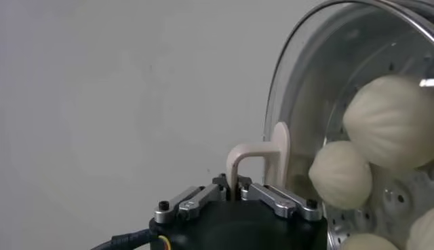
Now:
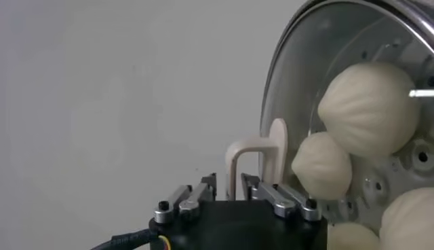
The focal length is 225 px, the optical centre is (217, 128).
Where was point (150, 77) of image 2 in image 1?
[169, 78]
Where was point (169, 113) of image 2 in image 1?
[185, 114]
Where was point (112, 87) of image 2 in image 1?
[132, 85]
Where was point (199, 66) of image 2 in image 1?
[218, 69]
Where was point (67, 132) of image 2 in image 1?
[85, 127]
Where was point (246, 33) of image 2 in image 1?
[266, 39]
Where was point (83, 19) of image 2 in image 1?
[108, 18]
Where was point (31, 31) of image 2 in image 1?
[58, 28]
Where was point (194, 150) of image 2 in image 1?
[208, 152]
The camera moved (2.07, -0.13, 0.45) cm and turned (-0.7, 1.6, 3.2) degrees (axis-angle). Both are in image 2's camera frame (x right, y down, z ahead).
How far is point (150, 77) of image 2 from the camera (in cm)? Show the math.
Match in image 1: (169, 78)
Lens distortion: small
Corrected for the turn = (169, 78) rotated by (0.7, -1.6, -3.2) degrees = (159, 78)
Parallax in x = 159 − 150 = 9 px, too small to triangulate
Depth by eye ≈ 49.2 cm
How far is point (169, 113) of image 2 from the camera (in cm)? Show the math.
Match in image 1: (185, 114)
Lens distortion: small
Corrected for the turn = (185, 114) rotated by (0.7, -1.6, -3.2) degrees = (178, 113)
Parallax in x = 178 − 169 = 9 px, too small to triangulate
Depth by eye ≈ 50.3 cm
